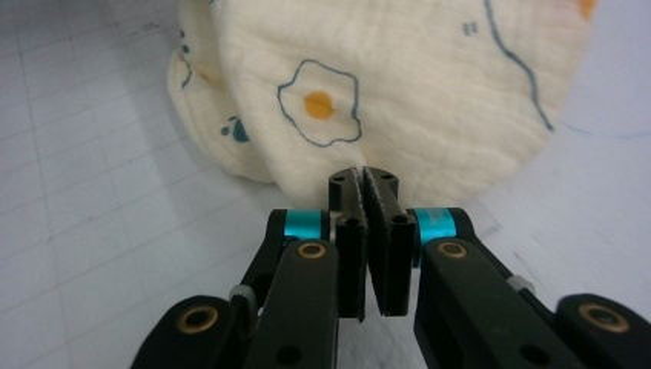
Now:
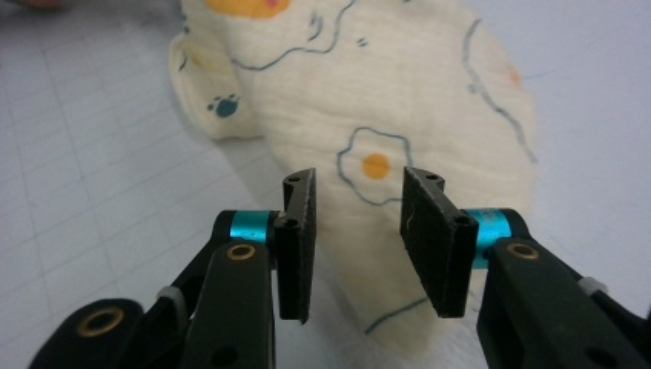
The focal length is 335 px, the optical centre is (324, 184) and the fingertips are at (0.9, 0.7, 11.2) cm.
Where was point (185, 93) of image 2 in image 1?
[191, 115]
